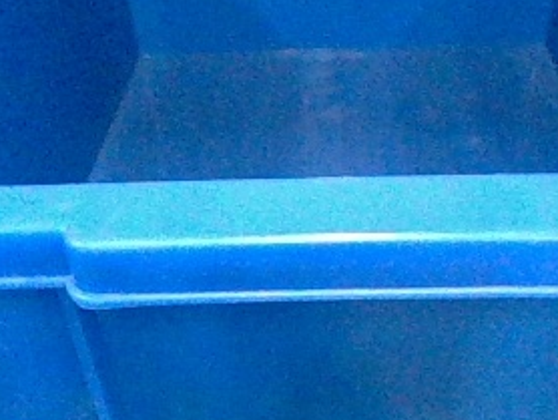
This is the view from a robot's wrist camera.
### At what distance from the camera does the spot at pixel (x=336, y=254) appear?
The spot at pixel (x=336, y=254) has a depth from the camera of 14.6 cm.

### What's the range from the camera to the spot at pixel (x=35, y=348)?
Measured from the camera, the spot at pixel (x=35, y=348) is 17.9 cm away.

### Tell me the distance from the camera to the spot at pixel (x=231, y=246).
The camera sees the spot at pixel (x=231, y=246) at a depth of 14.5 cm.

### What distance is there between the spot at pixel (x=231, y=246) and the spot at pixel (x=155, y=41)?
The distance from the spot at pixel (x=231, y=246) to the spot at pixel (x=155, y=41) is 49.8 cm.

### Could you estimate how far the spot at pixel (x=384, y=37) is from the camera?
Along the camera's viewing axis, the spot at pixel (x=384, y=37) is 61.0 cm out.

